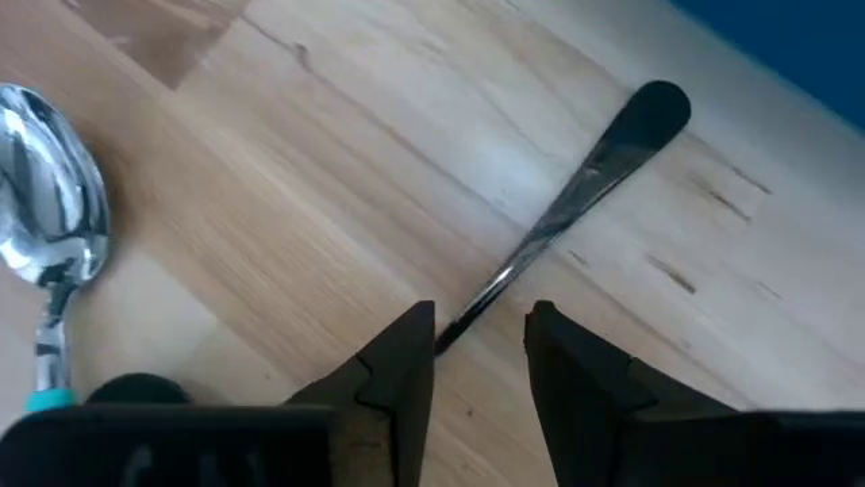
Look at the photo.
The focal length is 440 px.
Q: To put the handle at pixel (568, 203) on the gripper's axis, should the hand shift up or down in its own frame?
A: up
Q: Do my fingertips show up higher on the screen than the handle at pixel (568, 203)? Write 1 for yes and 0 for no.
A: 0
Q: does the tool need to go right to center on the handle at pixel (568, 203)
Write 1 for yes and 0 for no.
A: 1
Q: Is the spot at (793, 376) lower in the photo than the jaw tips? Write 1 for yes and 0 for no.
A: 1
